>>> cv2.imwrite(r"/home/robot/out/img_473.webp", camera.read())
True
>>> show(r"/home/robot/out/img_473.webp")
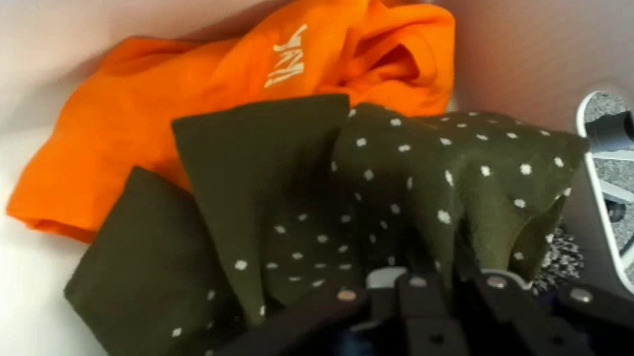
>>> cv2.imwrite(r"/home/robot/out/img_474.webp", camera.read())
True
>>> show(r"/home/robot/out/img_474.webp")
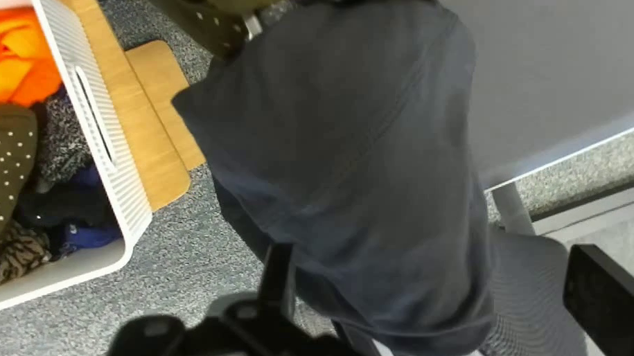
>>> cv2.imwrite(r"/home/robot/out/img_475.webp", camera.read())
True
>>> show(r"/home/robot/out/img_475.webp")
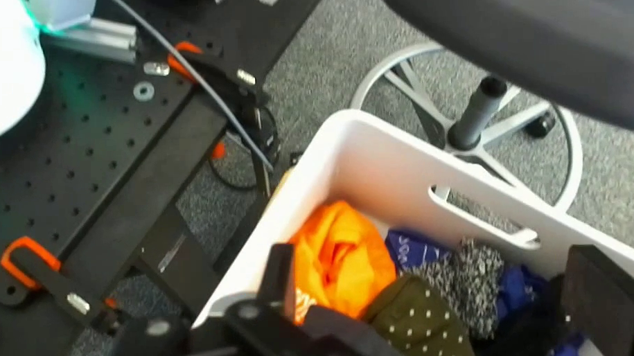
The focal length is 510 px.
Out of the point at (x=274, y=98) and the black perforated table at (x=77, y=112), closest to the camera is the black perforated table at (x=77, y=112).
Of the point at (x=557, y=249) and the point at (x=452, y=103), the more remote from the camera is the point at (x=452, y=103).
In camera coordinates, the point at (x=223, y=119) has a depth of 19.5 inches.
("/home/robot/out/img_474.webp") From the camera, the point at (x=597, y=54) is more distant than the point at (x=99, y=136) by 4.8 inches.
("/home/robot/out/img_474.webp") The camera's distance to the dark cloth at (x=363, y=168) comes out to 6.8 inches.
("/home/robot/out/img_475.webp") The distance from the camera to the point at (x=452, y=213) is 17.0 inches.
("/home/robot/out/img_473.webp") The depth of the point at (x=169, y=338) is 8.5 inches.
